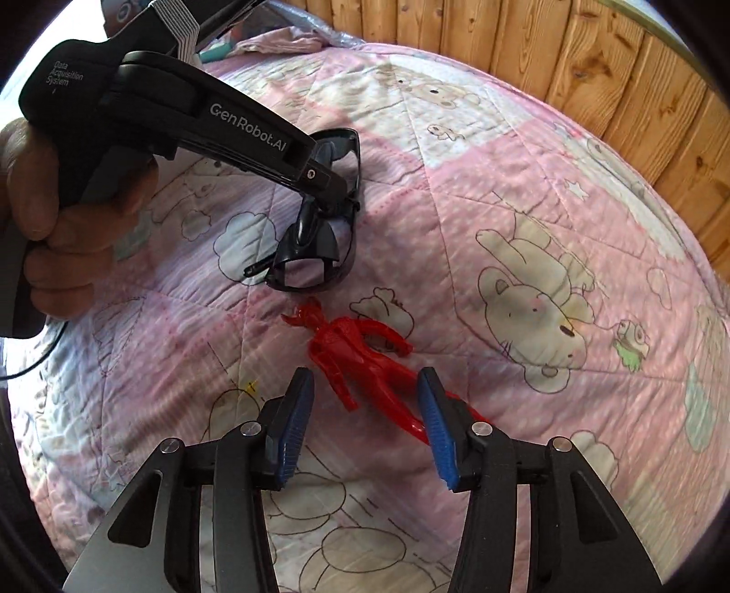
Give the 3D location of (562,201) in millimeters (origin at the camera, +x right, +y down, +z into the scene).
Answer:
(174, -87, 186)

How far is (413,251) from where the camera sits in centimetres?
16.7

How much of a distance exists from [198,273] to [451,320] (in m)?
0.16

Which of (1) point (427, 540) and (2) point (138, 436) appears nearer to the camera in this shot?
(1) point (427, 540)

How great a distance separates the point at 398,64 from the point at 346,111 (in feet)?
0.63

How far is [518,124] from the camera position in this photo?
238 millimetres

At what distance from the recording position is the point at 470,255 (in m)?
0.17

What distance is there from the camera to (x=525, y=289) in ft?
0.50

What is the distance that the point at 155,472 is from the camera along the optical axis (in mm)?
52

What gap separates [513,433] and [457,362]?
50mm

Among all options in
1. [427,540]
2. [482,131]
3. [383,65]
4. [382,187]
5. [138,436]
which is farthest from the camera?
[383,65]

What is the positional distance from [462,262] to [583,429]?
12.9 centimetres

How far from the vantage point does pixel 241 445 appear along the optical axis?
6.8cm

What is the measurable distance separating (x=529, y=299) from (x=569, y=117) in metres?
0.30

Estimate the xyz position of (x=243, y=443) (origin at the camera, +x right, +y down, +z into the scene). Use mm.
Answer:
(-34, 40, 69)

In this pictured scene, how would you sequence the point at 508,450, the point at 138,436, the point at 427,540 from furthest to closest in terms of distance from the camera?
1. the point at 138,436
2. the point at 427,540
3. the point at 508,450

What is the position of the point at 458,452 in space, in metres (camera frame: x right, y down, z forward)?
(0.028, 0.042, 0.068)

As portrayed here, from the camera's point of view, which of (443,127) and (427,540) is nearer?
(427,540)

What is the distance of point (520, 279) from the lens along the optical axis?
0.16 m

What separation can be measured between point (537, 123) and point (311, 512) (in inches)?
16.57

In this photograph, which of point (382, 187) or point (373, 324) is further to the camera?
point (382, 187)

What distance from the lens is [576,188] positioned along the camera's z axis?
194 mm

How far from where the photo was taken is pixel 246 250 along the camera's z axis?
0.17m
